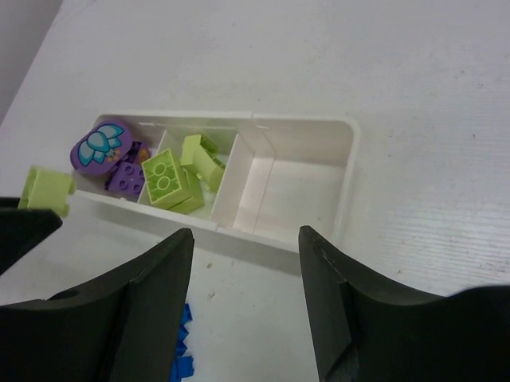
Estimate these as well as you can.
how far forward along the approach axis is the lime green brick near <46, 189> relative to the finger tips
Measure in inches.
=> Around 1.7in.
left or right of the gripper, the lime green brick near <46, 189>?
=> Left.
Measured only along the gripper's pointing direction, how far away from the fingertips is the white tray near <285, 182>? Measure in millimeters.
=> Around 108mm.
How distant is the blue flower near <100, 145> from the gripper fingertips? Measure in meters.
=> Around 0.230m.
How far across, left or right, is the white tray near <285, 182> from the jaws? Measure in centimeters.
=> 3.2cm to the right.
